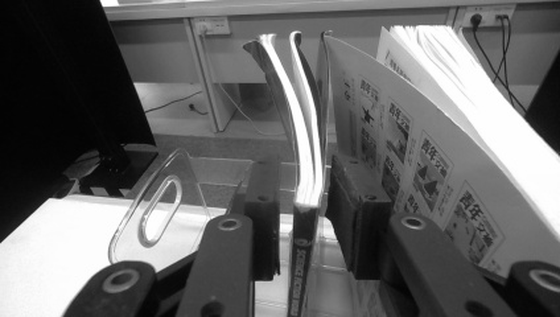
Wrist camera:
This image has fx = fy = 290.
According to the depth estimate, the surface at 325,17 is 1.28 m from the camera.
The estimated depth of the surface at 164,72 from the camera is 1.60 m.
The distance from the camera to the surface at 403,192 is 0.16 m.
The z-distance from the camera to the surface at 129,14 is 1.41 m.
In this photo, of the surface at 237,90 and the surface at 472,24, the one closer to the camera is the surface at 472,24.
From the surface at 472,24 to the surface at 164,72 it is 1.50 m.
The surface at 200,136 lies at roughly 1.77 m from the camera.
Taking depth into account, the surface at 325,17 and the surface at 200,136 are 0.99 m apart.
